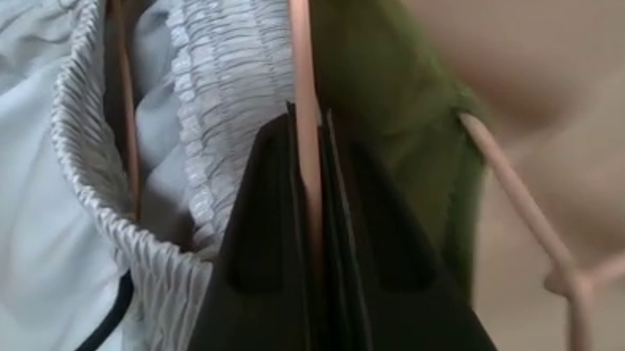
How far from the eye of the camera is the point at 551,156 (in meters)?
0.278

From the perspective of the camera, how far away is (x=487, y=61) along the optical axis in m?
0.248

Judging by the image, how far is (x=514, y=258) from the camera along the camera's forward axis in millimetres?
335

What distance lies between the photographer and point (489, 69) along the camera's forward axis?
250mm

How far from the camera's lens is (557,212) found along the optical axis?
0.304 meters

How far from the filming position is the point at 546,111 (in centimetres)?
25.9
